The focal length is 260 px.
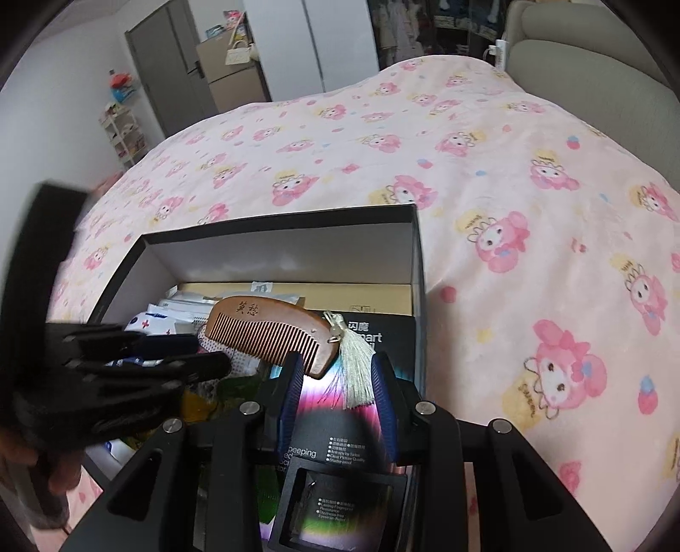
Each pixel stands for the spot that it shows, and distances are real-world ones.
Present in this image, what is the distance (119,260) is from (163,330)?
36.3cm

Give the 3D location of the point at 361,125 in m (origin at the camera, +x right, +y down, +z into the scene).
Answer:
(0.063, -0.405, 0.547)

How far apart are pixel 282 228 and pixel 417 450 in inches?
7.25

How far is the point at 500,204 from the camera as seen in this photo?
0.259 meters

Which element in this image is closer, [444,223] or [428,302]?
[428,302]

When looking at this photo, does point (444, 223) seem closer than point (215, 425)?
No

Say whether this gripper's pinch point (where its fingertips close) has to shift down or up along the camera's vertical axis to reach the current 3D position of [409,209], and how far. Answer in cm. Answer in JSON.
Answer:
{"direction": "up", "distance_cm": 9.5}

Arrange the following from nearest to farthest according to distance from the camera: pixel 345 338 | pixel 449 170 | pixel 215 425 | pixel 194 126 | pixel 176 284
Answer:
pixel 215 425 < pixel 345 338 < pixel 176 284 < pixel 449 170 < pixel 194 126

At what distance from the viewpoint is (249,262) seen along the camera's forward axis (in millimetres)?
247

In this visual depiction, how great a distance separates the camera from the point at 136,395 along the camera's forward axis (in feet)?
0.254

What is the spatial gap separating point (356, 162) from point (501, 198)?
25.0cm

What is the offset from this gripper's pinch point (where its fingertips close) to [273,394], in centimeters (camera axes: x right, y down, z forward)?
(-2.4, 0.1, -4.2)

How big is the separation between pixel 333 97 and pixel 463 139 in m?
0.535

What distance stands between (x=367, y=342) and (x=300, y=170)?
36.7 cm

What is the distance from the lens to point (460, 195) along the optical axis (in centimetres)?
30.1

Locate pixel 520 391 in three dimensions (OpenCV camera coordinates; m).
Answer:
(0.135, 0.074, 0.146)

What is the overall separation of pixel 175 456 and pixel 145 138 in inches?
121.41

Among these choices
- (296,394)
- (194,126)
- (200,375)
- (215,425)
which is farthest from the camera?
(194,126)

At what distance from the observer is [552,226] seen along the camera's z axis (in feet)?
0.680

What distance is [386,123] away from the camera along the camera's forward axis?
20.73 inches

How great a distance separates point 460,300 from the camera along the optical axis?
21.7cm

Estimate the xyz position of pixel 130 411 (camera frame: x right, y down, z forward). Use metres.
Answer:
(-0.080, 0.047, 0.071)

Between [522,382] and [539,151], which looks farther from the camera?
[539,151]

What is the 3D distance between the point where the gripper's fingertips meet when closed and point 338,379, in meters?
0.053

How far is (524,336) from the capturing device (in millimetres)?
168

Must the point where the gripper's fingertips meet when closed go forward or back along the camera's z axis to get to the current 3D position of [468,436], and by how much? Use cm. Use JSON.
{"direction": "back", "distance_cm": 6.5}

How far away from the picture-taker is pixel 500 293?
0.201 meters
